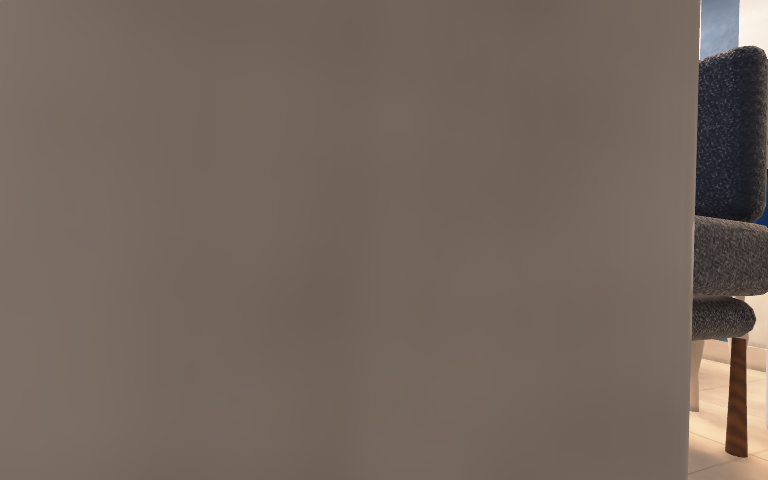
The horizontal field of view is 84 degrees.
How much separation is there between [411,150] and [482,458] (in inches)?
4.87

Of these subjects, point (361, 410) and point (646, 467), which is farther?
point (646, 467)

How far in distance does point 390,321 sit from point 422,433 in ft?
0.146

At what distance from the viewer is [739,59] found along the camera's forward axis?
1.371m

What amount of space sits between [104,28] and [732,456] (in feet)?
5.962

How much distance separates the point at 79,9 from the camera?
0.112 m

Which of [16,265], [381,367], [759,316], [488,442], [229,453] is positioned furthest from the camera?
[759,316]

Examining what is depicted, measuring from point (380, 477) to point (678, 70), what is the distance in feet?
0.815

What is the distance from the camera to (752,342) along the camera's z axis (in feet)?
8.214

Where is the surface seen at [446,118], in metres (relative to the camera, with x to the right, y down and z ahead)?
(0.024, -0.046, 0.163)

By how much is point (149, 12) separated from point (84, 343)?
0.092 metres

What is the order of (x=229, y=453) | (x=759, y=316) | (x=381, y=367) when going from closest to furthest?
(x=229, y=453) → (x=381, y=367) → (x=759, y=316)

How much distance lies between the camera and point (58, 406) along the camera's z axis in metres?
0.110

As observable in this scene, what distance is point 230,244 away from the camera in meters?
0.128

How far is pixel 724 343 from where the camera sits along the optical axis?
260.9cm

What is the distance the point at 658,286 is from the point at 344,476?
0.594 feet

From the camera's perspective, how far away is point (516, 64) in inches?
7.01

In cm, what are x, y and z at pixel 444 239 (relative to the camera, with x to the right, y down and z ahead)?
(2.3, 0.0, 16.2)

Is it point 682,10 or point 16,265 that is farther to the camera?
point 682,10

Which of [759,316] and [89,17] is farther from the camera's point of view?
[759,316]

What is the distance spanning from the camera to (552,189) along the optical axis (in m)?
0.187

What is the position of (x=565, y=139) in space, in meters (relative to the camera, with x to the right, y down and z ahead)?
(0.081, -0.045, 0.190)

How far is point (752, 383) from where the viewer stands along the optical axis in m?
2.176
